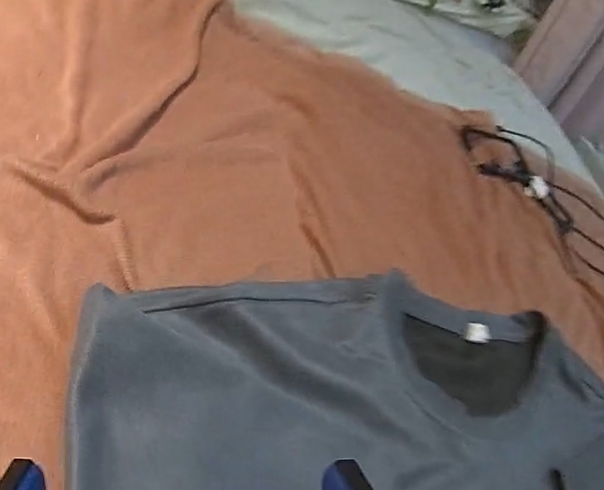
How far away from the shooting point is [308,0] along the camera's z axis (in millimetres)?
786

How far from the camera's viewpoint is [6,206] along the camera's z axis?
25.8cm

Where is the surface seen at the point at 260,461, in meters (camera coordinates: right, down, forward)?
(-0.018, 0.111, 0.245)

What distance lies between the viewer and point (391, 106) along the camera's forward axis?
599 millimetres

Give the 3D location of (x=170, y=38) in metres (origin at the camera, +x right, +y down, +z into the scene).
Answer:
(-0.117, -0.207, 0.461)

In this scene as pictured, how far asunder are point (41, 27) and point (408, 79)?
1.737 feet

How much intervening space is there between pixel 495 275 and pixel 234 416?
0.30 metres

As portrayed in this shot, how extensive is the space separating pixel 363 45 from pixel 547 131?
0.49 meters

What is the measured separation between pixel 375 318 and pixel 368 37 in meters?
0.65

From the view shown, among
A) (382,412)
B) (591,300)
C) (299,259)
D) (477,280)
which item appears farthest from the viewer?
(591,300)

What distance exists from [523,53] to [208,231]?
1356 mm

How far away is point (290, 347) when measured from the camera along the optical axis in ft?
0.94

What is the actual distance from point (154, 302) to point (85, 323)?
0.04 metres

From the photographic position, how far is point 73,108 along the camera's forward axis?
0.35 metres

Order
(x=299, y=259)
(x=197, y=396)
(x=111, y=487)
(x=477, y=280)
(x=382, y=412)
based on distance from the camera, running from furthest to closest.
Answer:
1. (x=477, y=280)
2. (x=299, y=259)
3. (x=382, y=412)
4. (x=197, y=396)
5. (x=111, y=487)

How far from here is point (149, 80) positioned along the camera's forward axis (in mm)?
410

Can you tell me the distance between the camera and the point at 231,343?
276 mm

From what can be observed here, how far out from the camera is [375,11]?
1.01 meters

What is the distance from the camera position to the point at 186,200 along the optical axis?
1.099ft

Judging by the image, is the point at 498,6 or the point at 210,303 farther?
the point at 498,6

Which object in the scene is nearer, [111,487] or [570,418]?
[111,487]

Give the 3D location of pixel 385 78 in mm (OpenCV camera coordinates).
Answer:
(122, -228, 669)

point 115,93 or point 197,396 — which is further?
point 115,93
